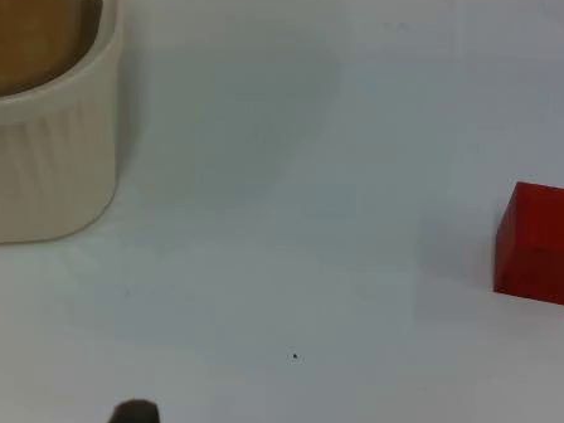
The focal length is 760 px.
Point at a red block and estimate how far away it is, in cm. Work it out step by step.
Location: (547, 244)
Opposite edges: (540, 299), (556, 187)
Size in the image = √((556 − 540)² + (299 − 187)²) = 113 px
Actual size ≈ 6.7 cm
Distance from the camera = focal length × actual size ÷ size in the image = 760 × 6.7 ÷ 113 = 45.1 cm
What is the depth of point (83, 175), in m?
0.473
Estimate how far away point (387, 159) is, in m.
0.545
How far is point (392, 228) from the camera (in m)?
0.503
